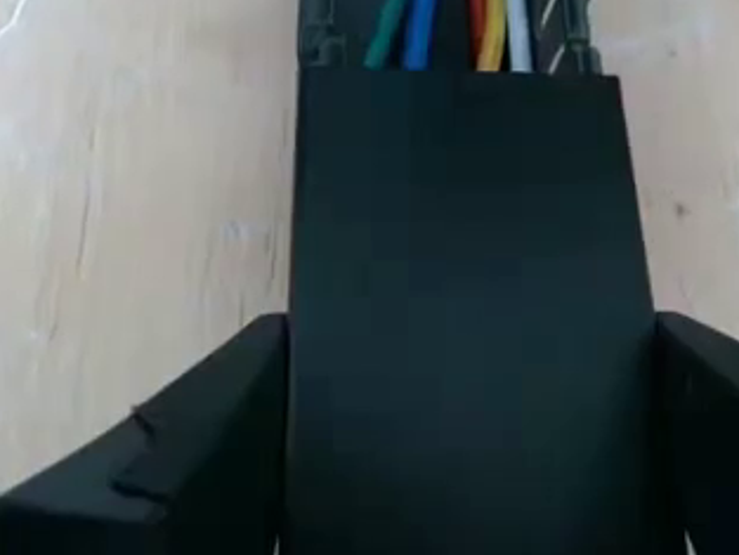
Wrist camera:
The point at (88, 364) is at a depth of 14 cm.
Along the camera's viewing axis, the point at (206, 12) is 17 cm out.
Looking through the camera, the point at (133, 376) is about 14 cm away.
